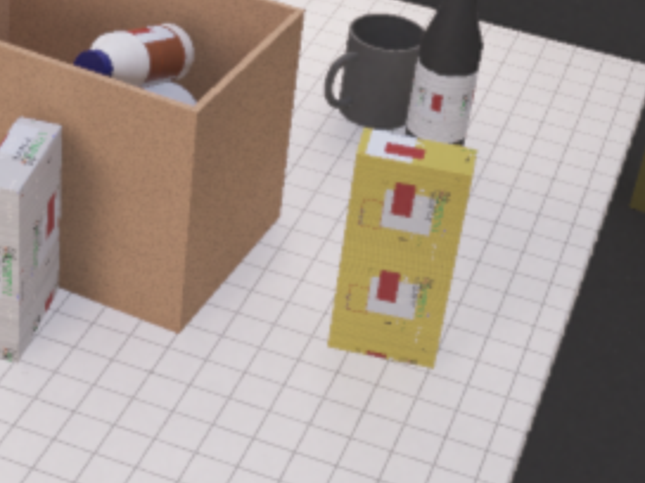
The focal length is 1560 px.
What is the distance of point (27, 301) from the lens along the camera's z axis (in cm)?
124.1

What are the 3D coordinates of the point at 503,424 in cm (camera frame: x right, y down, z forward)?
(14.6, 14.8, 126.2)

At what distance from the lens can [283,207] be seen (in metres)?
1.472

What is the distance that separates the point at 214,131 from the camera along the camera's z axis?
1224 millimetres

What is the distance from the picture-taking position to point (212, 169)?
124.7 cm

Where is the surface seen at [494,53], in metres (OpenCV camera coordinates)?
(0.195, -0.214, 1.762)

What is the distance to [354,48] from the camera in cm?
156.5

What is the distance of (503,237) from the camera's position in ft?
4.830

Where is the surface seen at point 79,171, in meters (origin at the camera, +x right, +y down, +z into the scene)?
(-0.197, -0.057, 1.257)

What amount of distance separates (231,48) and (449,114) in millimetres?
244

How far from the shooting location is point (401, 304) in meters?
1.274

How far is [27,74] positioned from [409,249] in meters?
0.333

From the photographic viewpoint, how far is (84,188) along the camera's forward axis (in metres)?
1.264

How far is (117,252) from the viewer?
128.6cm
